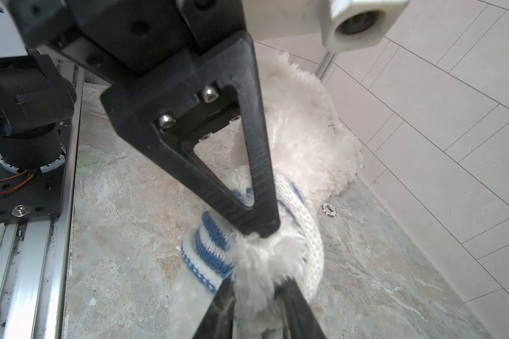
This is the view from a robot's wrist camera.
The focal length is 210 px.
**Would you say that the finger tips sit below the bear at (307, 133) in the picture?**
Yes.

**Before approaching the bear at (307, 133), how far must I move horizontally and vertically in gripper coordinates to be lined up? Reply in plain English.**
To line the gripper up with the bear at (307, 133) in its own frame, it should move 4.0cm to the right and 3.8cm up.

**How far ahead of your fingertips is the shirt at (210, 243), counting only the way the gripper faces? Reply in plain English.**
Moving straight along its axis, the tool tip reaches the level of the shirt at (210, 243) after 2.0cm.

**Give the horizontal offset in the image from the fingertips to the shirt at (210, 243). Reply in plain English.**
The off-center distance of the shirt at (210, 243) from the gripper centerline is 2.1cm to the left.

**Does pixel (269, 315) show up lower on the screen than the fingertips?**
Yes.

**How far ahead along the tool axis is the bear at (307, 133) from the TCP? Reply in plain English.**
Measured along the approach axis, the fingertips are short of the bear at (307, 133) by 8.5cm.

